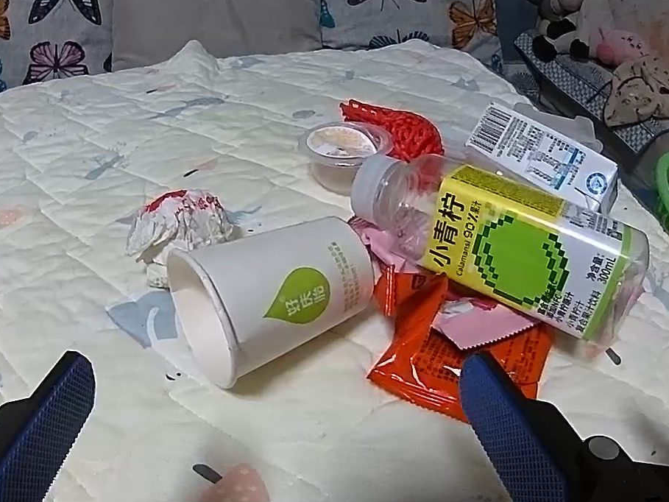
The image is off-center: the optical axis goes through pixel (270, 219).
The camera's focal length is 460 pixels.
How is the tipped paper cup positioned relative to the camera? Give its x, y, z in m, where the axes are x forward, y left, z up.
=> [0.182, -0.001, -0.027]
